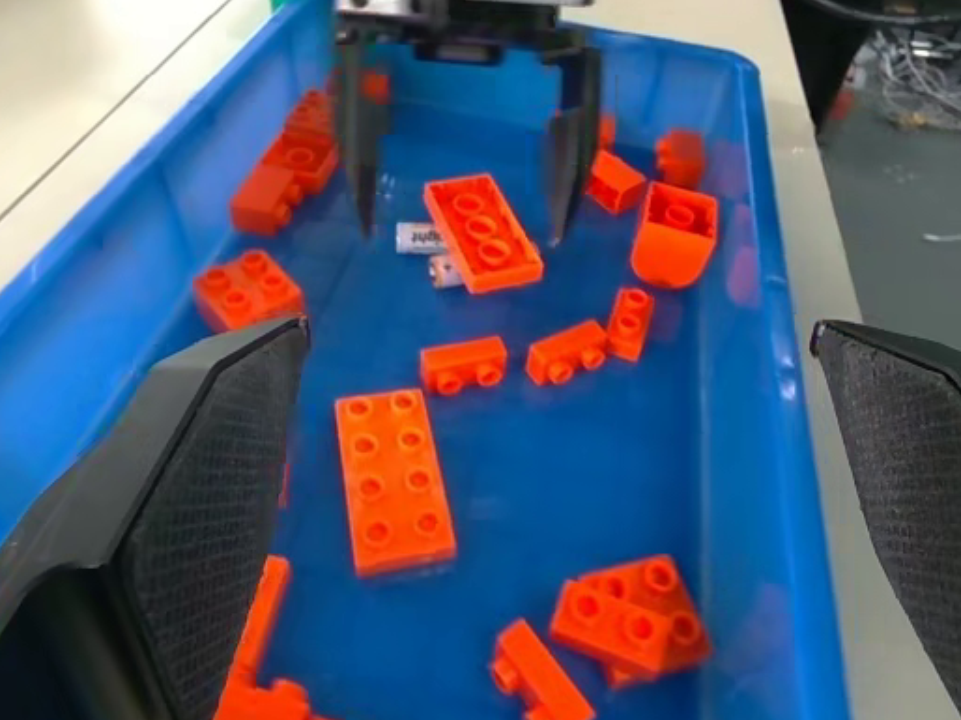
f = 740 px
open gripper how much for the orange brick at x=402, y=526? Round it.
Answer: 3 cm.
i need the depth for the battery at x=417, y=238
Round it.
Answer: 31 cm.
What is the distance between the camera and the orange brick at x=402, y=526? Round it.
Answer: 22 cm.
